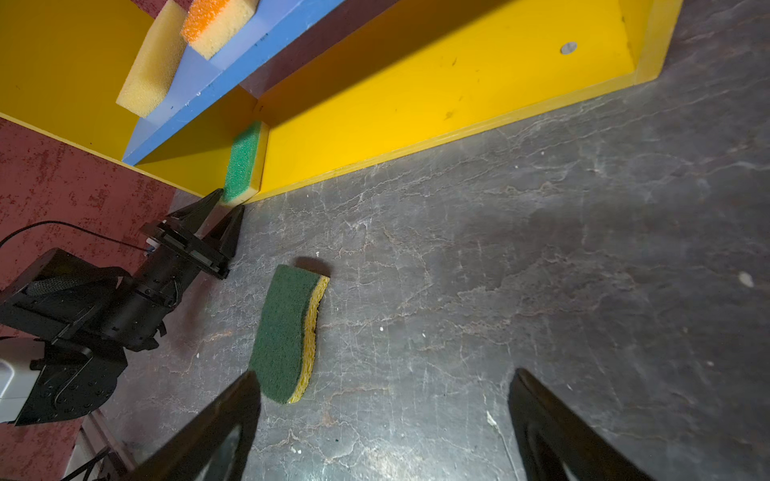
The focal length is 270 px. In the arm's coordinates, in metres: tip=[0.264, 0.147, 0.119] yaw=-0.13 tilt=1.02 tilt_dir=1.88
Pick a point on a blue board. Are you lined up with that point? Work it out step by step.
Blue board: pixel (282, 19)
Spot straight below the gripper: (476, 379)
Error right in the image ≈ -0.040 m
Error up in the image ≈ 0.176 m
Image right, in the arm's axes = (cos(yaw), sin(yaw)) = (cos(-0.13), sin(-0.13)) = (0.992, -0.130)
Image up, in the arm's axes = (-sin(yaw), cos(yaw)) = (0.130, 0.992)
Move = error right · image right + error up · image up = -0.040 · (0.992, -0.130) + 0.176 · (0.130, 0.992) = (-0.017, 0.180) m
Goal = tip + move = (0.264, 0.147) + (-0.017, 0.180) = (0.247, 0.327) m
Distance to move = √((-0.017)² + 0.180²) = 0.181 m
Lined up (within 0.02 m)? 0.181 ≥ 0.02, so no
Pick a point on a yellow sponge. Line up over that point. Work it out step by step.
Yellow sponge: pixel (215, 21)
Spot straight below the gripper: (476, 379)
Error right in the image ≈ -0.105 m
Error up in the image ≈ 0.217 m
Image right, in the arm's axes = (cos(yaw), sin(yaw)) = (cos(-0.13), sin(-0.13)) = (0.992, -0.130)
Image up, in the arm's axes = (-sin(yaw), cos(yaw)) = (0.130, 0.992)
Move = error right · image right + error up · image up = -0.105 · (0.992, -0.130) + 0.217 · (0.130, 0.992) = (-0.076, 0.229) m
Goal = tip + move = (0.264, 0.147) + (-0.076, 0.229) = (0.188, 0.376) m
Distance to move = √((-0.076)² + 0.229²) = 0.241 m
Lined up already (within 0.02 m)? 0.241 ≥ 0.02, so no
